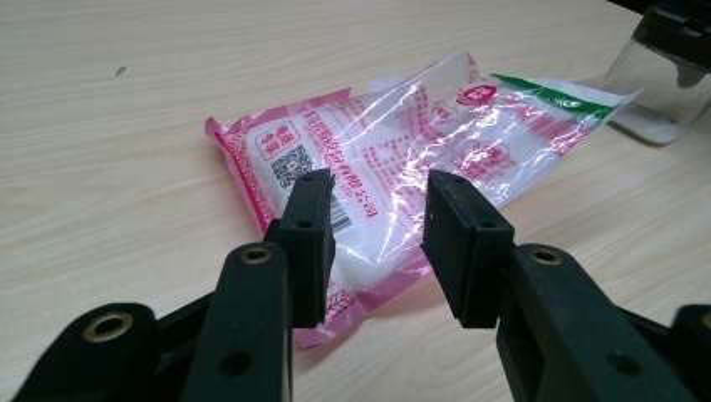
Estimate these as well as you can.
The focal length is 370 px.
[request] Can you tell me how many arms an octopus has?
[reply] An octopus has eight arms.
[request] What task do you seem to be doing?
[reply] I seem to be reaching out with my gripper to pick up the bag.
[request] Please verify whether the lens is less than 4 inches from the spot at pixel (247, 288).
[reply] Yes
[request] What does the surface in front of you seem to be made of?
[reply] Light-coloured wood or wood laminate
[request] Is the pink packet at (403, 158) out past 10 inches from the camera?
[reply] No
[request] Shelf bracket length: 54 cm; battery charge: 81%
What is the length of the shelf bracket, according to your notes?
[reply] The shelf bracket is 54 cm long.
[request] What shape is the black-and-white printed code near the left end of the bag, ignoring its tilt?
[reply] Square
